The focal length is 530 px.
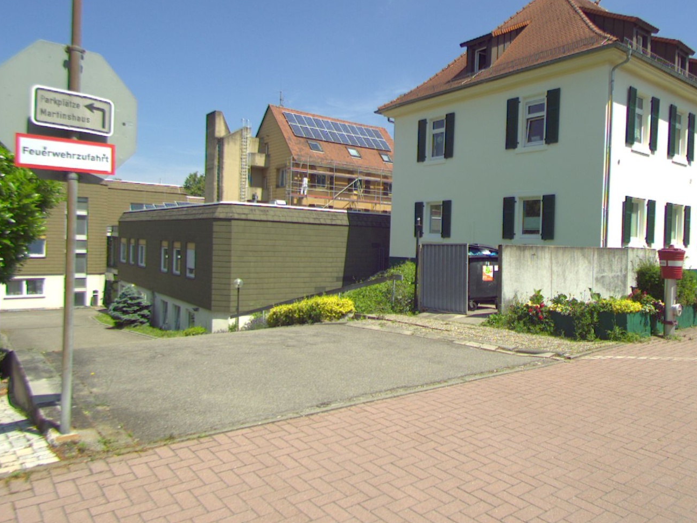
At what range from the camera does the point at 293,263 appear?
24.8m

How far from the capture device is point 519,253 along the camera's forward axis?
10.5m

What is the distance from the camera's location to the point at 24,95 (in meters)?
3.69

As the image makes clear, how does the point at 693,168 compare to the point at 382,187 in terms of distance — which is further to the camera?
the point at 382,187

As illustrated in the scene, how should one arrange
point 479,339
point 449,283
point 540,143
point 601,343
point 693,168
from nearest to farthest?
1. point 601,343
2. point 479,339
3. point 449,283
4. point 540,143
5. point 693,168

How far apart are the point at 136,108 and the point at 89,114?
0.38m

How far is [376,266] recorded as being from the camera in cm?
2750

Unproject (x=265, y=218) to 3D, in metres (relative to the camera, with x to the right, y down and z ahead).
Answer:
(-3.65, -1.83, 23.91)

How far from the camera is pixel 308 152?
45.7 metres

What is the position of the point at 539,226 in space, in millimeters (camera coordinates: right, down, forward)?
(7007, -1241, 19164)

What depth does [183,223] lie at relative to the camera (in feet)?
86.6

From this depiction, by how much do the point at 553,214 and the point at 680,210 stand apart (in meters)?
6.55

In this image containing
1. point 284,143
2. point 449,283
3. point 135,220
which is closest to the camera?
point 449,283

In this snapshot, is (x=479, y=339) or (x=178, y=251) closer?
(x=479, y=339)

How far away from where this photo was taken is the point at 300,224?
24.9 metres

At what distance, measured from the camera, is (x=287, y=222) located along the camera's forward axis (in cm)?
2454

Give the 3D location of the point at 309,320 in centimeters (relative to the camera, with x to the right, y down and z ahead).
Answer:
(-85, 127, 1210)

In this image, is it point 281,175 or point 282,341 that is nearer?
point 282,341

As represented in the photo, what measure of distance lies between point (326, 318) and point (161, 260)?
2053 cm

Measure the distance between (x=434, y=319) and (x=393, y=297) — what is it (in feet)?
6.34

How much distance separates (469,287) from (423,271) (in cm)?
118

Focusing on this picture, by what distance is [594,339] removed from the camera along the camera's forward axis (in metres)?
8.01

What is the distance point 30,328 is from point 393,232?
71.4ft
